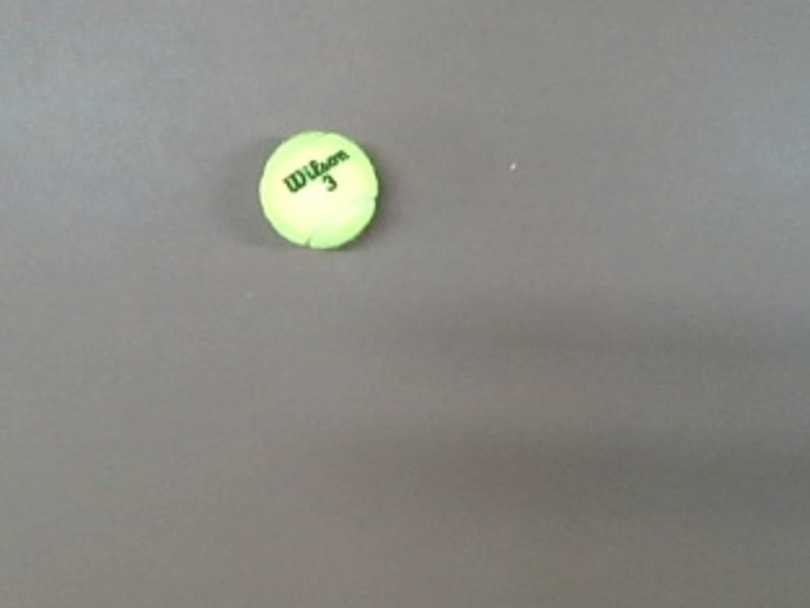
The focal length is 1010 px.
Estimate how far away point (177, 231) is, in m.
0.634
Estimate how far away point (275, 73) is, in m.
0.626
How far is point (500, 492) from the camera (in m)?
0.653
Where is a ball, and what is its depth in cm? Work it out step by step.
Pixel: (317, 192)
Edge pixels: (260, 190), (379, 190)
Size in the image = 379 - 260 = 119 px
Physical size ≈ 6.9 cm
Depth = focal length * physical size / size in the image = 1010 * 6.9 / 119 = 58.6 cm
